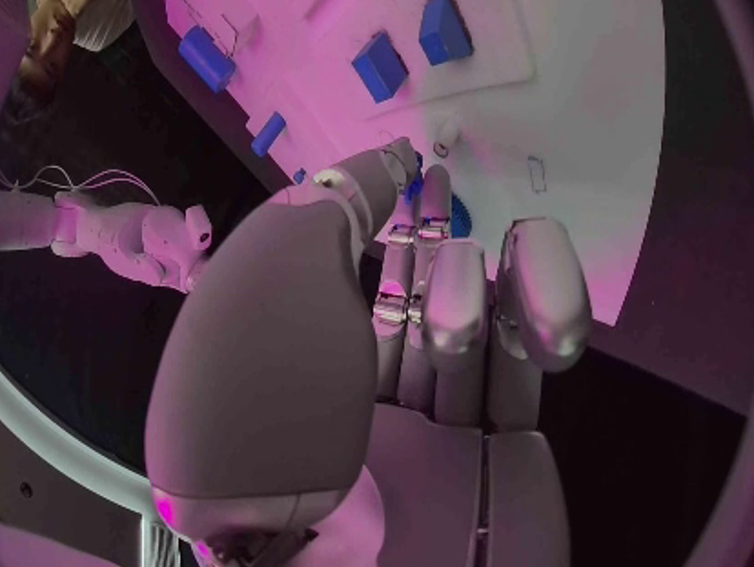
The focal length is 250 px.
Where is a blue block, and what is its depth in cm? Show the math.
Location: (377, 64)
Endpoints: (366, 45), (395, 91)
Size in pixels = sqrt((395 - 366)^2 + (91 - 45)^2) = 54 px
Actual size: about 2.1 cm
Depth = focal length * actual size / size in pixels = 250 * 2.1 / 54 = 9.7 cm
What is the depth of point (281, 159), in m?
0.310
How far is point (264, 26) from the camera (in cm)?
14.8
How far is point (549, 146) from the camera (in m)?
0.087
